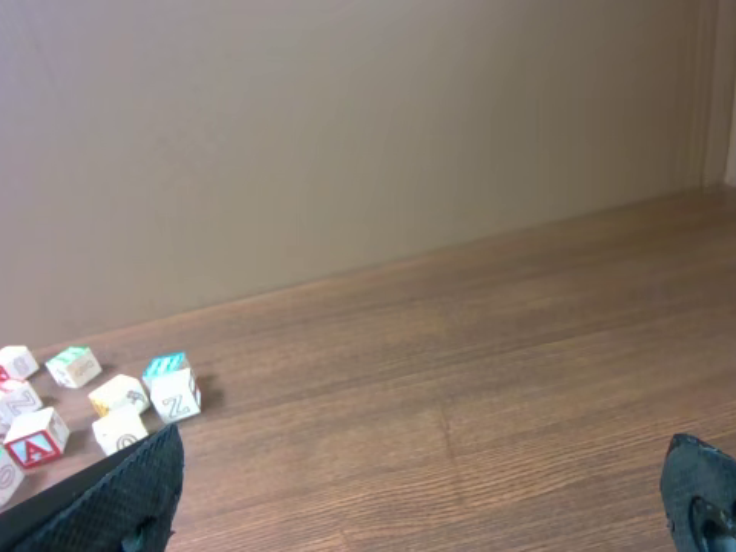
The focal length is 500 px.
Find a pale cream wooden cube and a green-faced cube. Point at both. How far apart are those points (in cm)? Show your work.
Pale cream wooden cube: at (9, 399), depth ~ 45.1 cm
Green-faced cube: at (75, 367), depth ~ 49.3 cm
Difference across the image ~ 3.9 cm
Depth difference = 49.3 - 45.1 = 4.2 cm
Distance = sqrt(difference across the image**2 + depth difference**2) = sqrt(3.9**2 + 4.2**2) = 5.7 cm
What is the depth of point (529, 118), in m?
0.618
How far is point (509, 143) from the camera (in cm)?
62.4
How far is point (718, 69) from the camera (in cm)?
65.0
